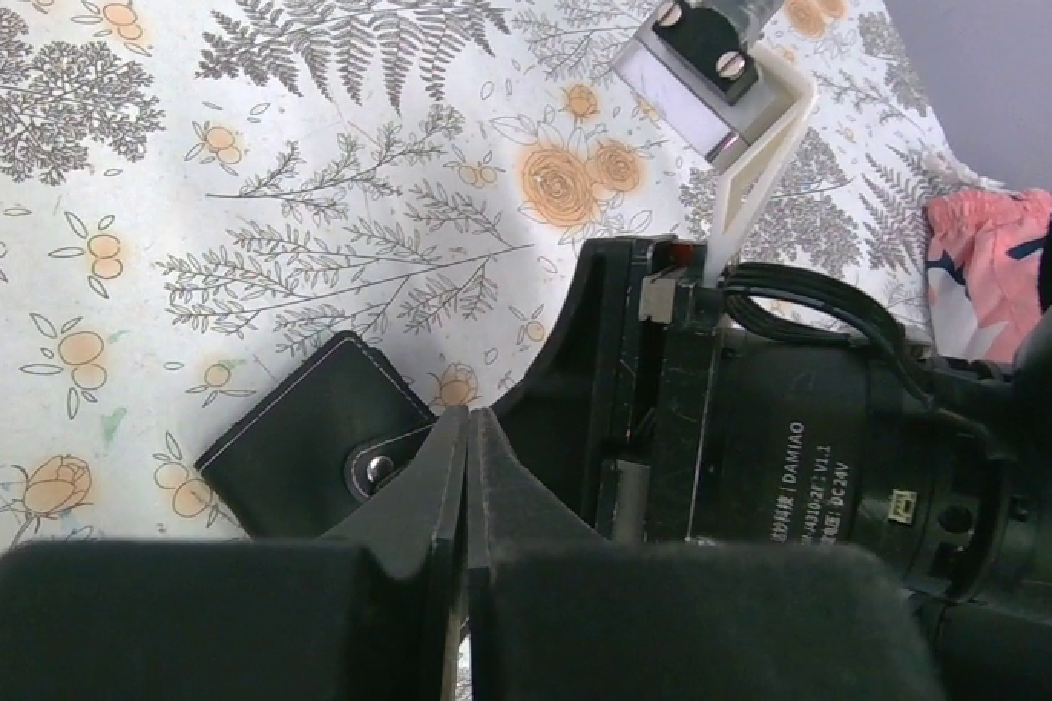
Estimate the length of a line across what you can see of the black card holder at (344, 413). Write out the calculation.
Actual size: about 7.1 cm
Edges: (237, 518), (398, 374)
Size in pixels = sqrt((398 - 237)^2 + (518 - 374)^2) = 216 px
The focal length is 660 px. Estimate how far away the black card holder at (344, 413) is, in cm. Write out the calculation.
Depth = focal length * actual size / size in pixels = 660 * 7.1 / 216 = 21.7 cm
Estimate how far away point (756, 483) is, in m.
0.146
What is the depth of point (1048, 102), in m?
0.475
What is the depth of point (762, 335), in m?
0.159
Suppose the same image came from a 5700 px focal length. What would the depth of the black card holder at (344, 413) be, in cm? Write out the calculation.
Depth = focal length * actual size / size in pixels = 5700 * 7.1 / 216 = 187.4 cm
